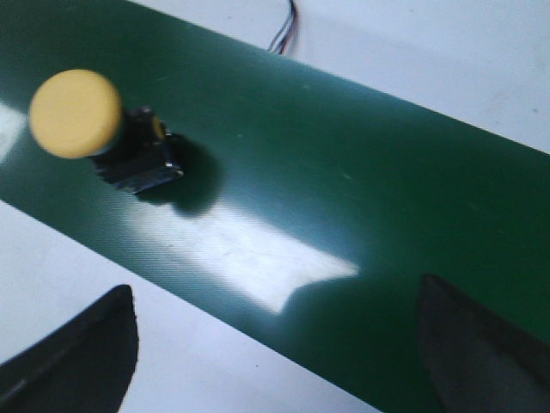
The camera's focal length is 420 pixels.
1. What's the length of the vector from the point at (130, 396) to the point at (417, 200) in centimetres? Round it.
About 22 cm
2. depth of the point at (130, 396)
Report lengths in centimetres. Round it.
About 28 cm
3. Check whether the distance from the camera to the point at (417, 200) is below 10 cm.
No
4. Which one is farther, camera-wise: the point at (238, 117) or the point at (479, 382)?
The point at (238, 117)
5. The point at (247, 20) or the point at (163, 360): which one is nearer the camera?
The point at (163, 360)
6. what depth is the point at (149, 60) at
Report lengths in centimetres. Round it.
About 25 cm
